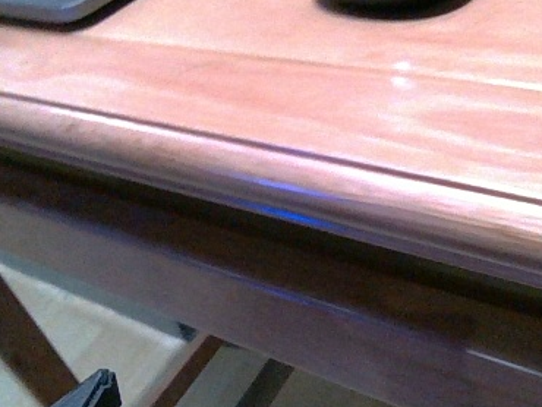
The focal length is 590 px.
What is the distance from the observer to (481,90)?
150mm

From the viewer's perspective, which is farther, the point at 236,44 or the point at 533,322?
the point at 236,44

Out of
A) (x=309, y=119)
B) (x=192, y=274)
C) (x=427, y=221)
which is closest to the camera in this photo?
(x=427, y=221)

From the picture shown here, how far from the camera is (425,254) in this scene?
0.126 metres

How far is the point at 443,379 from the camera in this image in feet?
0.481

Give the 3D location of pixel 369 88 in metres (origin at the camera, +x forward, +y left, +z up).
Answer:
(0.158, -0.027, 0.030)

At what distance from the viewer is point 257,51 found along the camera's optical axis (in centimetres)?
18.8

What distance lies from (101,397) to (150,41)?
14.6cm

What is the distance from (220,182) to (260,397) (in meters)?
0.918

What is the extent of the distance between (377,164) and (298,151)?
20 mm

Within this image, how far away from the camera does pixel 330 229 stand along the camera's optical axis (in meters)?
0.136

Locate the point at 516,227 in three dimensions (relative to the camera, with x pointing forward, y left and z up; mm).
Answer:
(110, -47, -5)

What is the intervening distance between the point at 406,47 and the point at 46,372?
614 mm

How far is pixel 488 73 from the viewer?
15.6 centimetres

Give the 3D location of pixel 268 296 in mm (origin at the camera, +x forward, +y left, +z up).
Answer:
(168, 1, -27)

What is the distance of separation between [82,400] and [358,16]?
15.4cm

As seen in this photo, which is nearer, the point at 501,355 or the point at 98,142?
the point at 501,355

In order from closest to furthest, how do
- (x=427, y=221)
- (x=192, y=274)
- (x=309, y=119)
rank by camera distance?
(x=427, y=221) → (x=309, y=119) → (x=192, y=274)

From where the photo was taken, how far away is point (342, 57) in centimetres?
17.5

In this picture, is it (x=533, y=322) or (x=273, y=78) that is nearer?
(x=533, y=322)

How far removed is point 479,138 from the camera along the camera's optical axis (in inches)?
5.19

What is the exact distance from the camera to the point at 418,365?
149 mm
